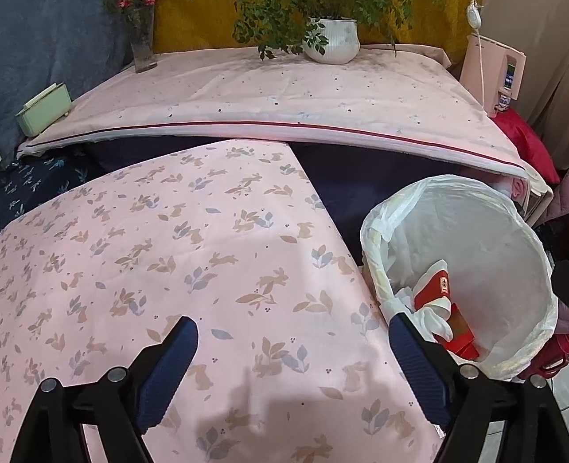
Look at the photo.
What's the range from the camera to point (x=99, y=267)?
27.4 centimeters
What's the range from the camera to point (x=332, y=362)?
19.7 centimeters
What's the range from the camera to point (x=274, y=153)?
40.2 centimeters
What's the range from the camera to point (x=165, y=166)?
39.8 centimeters
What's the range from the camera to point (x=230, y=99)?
46.3 centimeters
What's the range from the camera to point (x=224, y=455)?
15.0 centimeters
